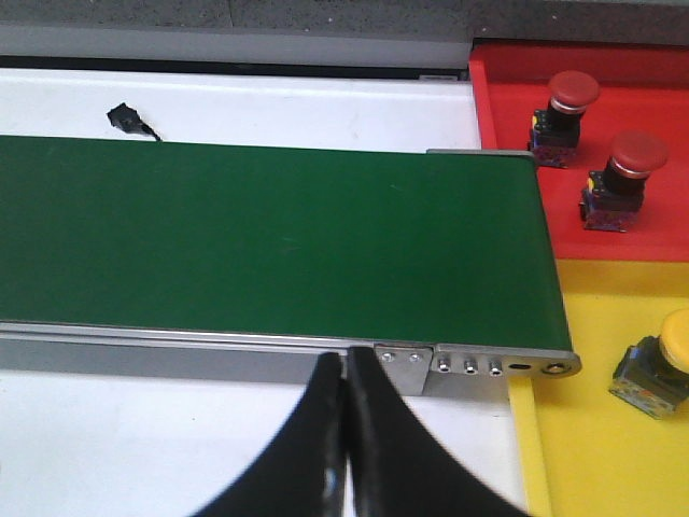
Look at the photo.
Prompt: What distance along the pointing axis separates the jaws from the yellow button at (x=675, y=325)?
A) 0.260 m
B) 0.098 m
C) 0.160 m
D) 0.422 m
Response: C) 0.160 m

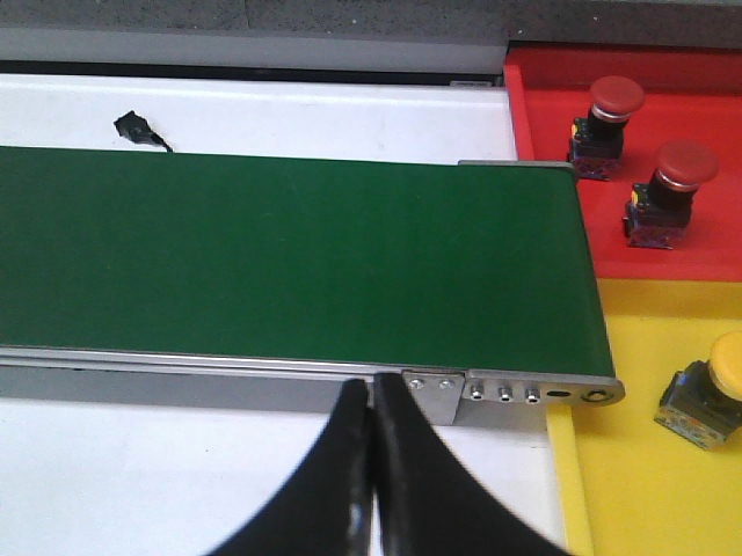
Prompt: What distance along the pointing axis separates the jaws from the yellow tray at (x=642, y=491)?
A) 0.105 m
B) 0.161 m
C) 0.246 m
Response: B) 0.161 m

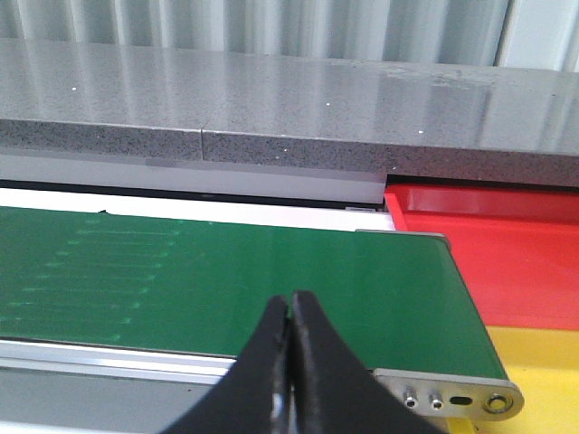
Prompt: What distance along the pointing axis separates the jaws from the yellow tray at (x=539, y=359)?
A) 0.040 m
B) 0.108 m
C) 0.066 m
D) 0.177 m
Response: D) 0.177 m

